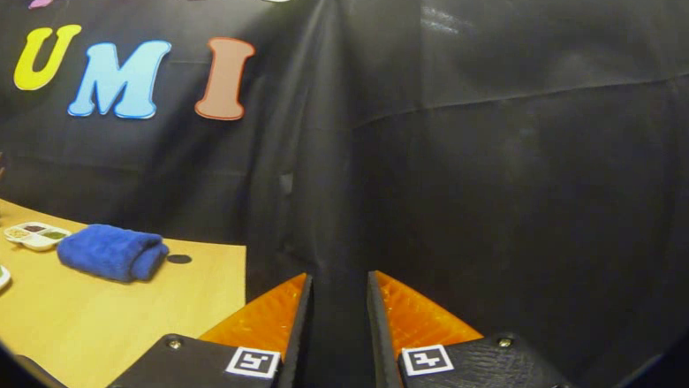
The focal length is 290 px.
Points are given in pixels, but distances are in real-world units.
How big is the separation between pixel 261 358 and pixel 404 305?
0.208 ft

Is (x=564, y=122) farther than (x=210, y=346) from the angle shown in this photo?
Yes

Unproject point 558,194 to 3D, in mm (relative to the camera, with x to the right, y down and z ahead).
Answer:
(218, 9, 237)

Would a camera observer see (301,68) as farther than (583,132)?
Yes

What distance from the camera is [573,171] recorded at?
0.224 m

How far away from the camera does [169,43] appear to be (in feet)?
1.674

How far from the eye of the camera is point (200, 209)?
61.8 centimetres

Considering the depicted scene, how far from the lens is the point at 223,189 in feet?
2.061

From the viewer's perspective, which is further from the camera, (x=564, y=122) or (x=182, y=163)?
(x=182, y=163)

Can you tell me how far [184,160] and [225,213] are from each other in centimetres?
17.3

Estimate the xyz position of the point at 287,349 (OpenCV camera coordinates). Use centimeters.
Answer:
(-1.7, 5.7, 7.7)

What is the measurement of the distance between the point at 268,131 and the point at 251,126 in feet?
0.151

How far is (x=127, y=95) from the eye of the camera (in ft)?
1.661

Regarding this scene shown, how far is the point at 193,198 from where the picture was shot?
61.2 cm

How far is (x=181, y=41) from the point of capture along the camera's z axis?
0.518 metres

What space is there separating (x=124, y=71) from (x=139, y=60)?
0.157ft

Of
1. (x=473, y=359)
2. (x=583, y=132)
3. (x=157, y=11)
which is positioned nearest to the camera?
(x=473, y=359)

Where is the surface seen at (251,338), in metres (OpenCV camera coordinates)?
(-0.031, 0.057, 0.083)

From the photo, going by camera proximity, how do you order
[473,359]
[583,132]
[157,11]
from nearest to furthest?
[473,359], [583,132], [157,11]

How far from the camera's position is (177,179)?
0.596 metres

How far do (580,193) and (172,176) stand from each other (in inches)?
29.10

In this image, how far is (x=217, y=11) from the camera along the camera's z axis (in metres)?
0.524

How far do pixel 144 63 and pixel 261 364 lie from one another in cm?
76.1
